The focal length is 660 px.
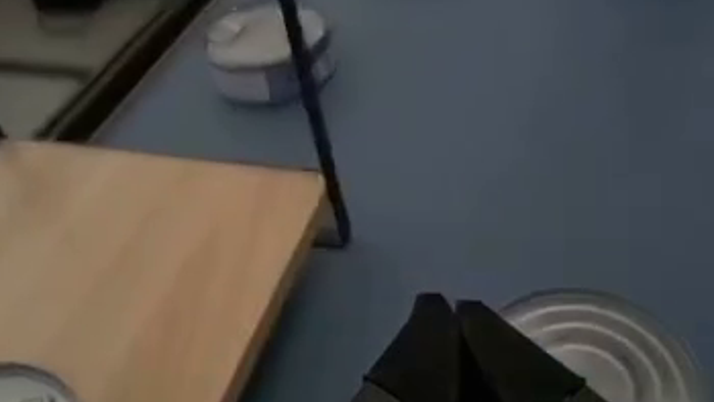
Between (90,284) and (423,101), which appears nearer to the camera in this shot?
(90,284)

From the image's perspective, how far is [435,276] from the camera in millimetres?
315

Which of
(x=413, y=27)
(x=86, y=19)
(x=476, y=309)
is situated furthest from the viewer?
(x=86, y=19)

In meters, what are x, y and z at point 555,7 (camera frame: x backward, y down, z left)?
(-0.466, -0.138, -0.143)

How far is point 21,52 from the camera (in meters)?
2.320

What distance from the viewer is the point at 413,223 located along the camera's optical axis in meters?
0.342

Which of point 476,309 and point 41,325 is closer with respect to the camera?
point 476,309

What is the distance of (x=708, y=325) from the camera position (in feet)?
0.889

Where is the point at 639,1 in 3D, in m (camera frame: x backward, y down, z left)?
(-0.454, -0.141, -0.199)

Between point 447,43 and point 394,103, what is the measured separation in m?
0.071

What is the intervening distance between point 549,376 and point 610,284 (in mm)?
238

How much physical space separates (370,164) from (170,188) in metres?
0.113

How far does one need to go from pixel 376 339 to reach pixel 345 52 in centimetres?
23.9

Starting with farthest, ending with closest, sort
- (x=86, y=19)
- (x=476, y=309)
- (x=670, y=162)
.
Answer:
(x=86, y=19), (x=670, y=162), (x=476, y=309)

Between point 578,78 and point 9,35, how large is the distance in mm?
2483

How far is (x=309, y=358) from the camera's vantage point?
295mm

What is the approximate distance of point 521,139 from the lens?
1.223 ft

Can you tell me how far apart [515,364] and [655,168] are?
29.7cm

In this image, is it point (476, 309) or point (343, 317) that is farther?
point (343, 317)

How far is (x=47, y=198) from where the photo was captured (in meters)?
0.335

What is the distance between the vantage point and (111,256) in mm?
297

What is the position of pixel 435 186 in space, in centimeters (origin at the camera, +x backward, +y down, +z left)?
(-35.9, -0.8, -4.3)

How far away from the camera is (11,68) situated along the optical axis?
2250 mm
